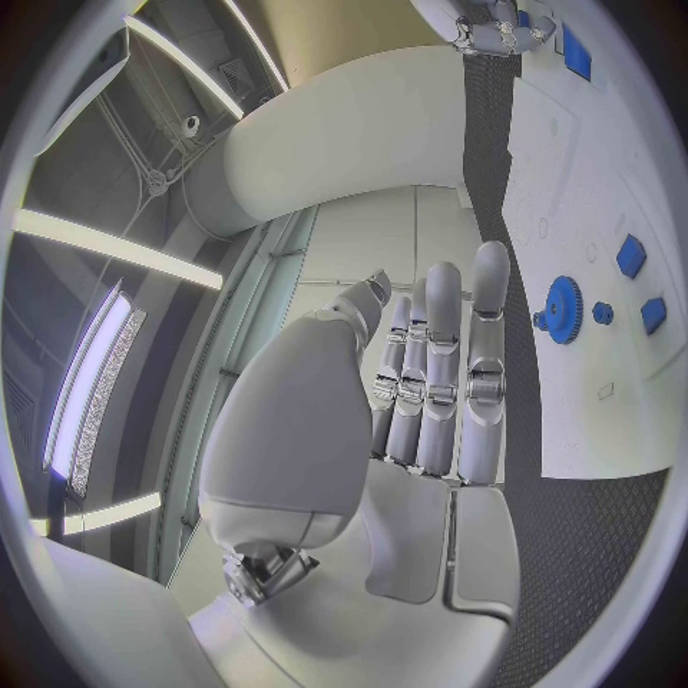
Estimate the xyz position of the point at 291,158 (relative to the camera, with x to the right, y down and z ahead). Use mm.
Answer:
(-355, -956, 997)

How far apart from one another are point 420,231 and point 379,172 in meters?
0.461

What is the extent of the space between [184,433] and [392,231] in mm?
2289

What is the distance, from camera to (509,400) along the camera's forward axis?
0.287 metres

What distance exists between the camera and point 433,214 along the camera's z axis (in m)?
1.247

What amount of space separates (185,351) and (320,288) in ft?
4.584

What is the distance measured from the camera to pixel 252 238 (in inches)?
69.07

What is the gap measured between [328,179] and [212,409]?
1883 mm

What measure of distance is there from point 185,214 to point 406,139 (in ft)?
6.608

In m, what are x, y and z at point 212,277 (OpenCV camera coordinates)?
(-1.032, -0.417, 1.251)

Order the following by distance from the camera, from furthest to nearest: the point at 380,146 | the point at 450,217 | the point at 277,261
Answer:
the point at 277,261, the point at 450,217, the point at 380,146

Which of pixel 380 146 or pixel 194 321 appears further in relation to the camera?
pixel 194 321

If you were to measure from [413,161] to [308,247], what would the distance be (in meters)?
1.004

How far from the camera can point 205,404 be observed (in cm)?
155.9

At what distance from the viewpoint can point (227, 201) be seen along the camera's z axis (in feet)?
4.313

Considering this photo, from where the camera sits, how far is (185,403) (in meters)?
1.412

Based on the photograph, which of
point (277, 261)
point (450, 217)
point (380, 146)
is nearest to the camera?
point (380, 146)

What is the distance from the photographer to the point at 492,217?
0.327 m

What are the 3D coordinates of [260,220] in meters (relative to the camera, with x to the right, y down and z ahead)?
(-0.750, -0.864, 1.447)

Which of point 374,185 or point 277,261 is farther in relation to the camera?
point 277,261

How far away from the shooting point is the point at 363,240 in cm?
139.1

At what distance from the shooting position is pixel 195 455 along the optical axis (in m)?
1.461

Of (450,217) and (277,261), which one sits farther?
(277,261)
